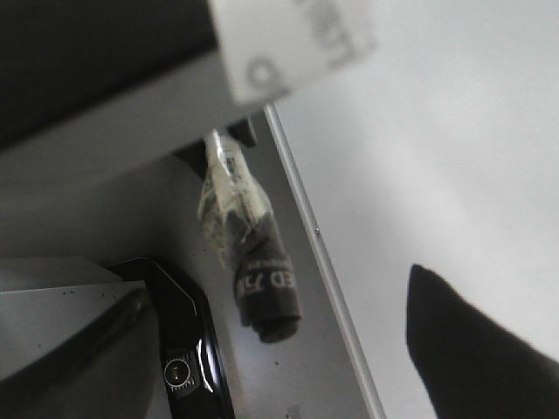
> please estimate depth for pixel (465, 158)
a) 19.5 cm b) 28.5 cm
b)
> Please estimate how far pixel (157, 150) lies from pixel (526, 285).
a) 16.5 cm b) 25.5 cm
b)
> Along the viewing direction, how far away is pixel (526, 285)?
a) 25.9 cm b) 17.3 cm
a)
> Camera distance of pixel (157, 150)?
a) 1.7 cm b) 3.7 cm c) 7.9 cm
c)
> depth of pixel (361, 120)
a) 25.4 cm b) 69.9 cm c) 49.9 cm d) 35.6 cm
d)
